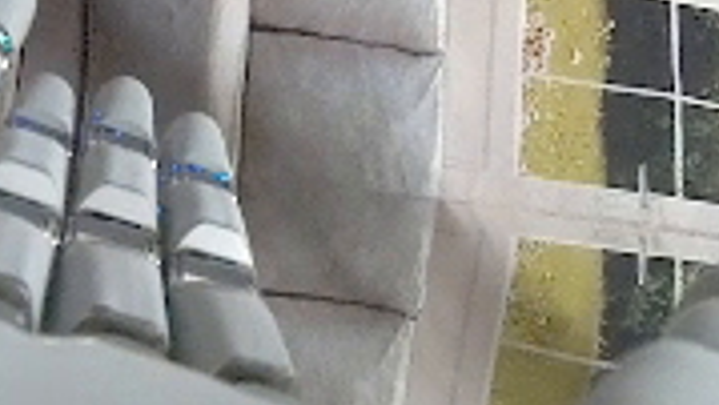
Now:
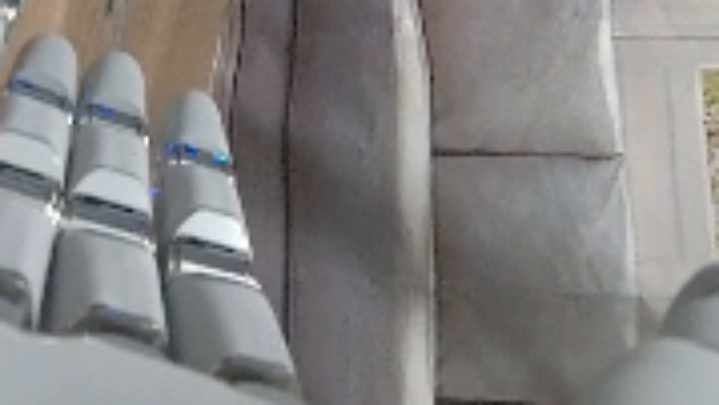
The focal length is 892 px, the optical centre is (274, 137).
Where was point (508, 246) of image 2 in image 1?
[316, 135]
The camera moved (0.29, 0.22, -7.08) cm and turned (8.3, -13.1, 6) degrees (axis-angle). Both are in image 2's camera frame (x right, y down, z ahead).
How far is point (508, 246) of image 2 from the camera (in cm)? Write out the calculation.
Same point in image 1: (316, 135)
Lens distortion: small, but non-square pixels can throw off triangulation
Depth ≈ 71.0 cm
